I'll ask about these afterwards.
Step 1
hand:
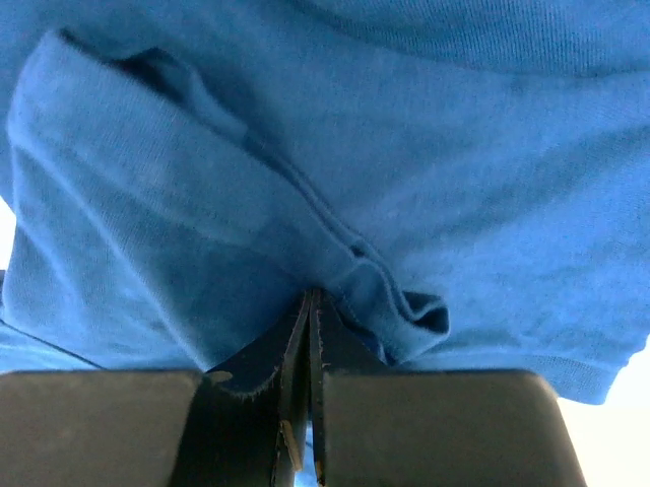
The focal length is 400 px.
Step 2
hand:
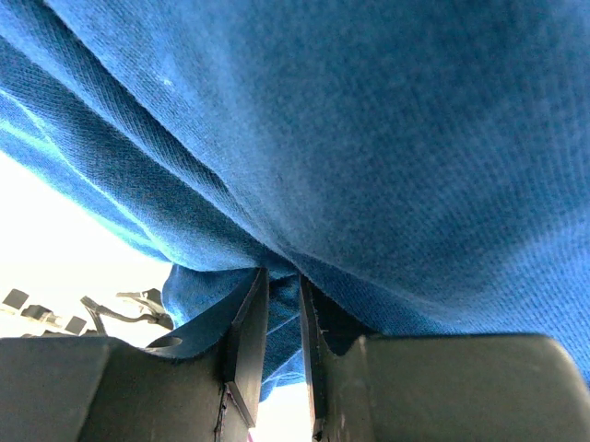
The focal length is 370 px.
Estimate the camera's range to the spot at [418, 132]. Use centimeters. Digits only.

5.4

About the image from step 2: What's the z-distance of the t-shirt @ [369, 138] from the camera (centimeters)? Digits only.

5.6

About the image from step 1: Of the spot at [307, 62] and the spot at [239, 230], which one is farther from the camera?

spot at [239, 230]

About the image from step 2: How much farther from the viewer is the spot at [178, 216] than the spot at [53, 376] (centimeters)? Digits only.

8.4

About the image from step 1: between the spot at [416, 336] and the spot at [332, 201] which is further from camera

spot at [416, 336]

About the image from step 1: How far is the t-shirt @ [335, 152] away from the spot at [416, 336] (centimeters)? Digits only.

7.1

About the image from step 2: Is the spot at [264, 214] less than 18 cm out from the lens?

Yes.

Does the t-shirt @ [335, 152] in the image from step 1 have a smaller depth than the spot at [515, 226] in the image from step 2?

No.

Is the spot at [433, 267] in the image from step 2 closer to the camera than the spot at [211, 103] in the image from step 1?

Yes.

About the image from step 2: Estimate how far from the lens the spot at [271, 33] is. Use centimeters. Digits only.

4.9

